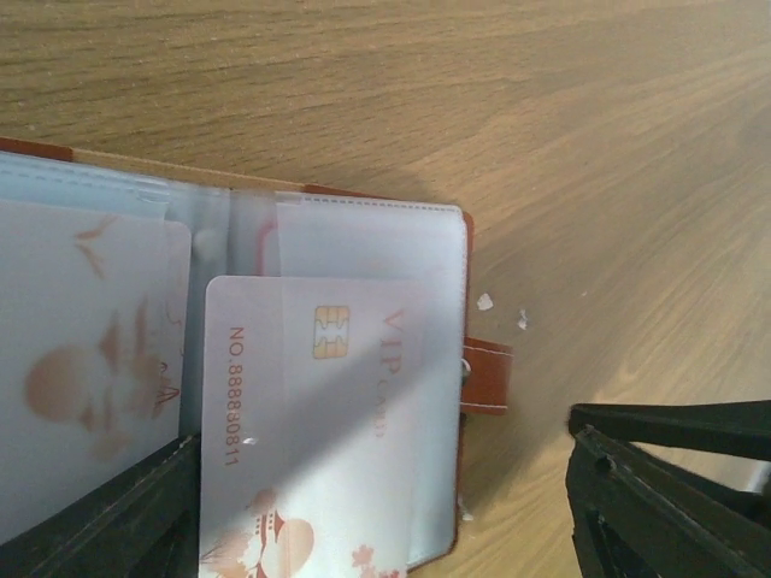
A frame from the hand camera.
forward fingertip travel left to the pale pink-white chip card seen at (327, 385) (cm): 1.2
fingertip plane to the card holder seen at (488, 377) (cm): 4.4
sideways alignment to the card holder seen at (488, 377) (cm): right by 3.0
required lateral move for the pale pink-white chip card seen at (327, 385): left
